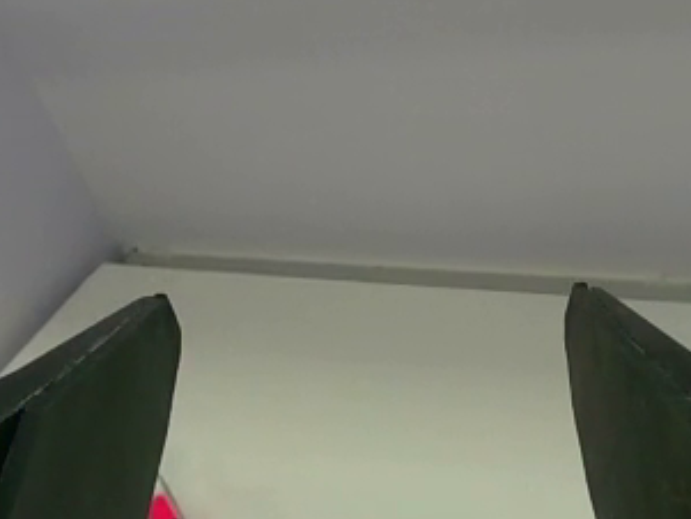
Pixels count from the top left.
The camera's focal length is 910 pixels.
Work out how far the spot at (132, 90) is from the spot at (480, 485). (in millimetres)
About 502 mm.
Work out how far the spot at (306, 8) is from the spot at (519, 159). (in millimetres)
About 213 mm.
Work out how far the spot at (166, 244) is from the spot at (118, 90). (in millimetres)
About 199 mm.
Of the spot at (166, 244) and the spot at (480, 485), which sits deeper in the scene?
The spot at (166, 244).
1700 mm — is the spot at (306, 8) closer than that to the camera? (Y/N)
Y.
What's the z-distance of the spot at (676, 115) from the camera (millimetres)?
About 648 mm.
